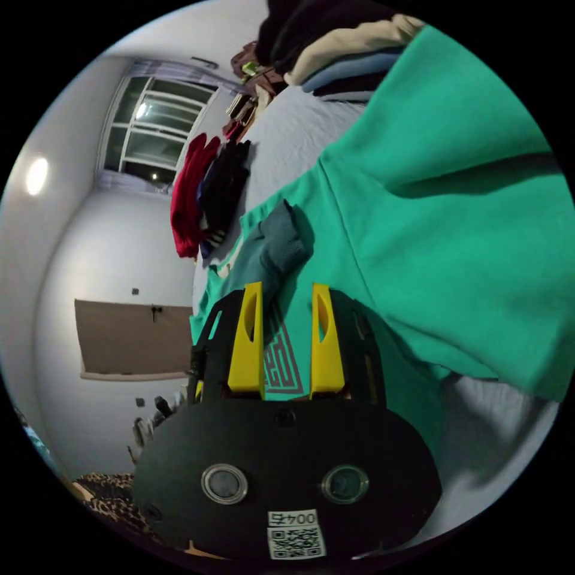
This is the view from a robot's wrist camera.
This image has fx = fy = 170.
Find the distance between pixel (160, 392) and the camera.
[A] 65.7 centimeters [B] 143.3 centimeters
B
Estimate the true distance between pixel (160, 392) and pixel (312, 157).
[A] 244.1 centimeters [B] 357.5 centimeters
A
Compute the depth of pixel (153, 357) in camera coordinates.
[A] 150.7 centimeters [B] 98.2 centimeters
A
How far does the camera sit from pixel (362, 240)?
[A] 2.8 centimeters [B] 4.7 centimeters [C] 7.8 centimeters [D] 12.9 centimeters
D
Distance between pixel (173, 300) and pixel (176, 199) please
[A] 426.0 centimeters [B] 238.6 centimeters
B
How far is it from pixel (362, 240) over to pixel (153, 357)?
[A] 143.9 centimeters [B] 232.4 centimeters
B
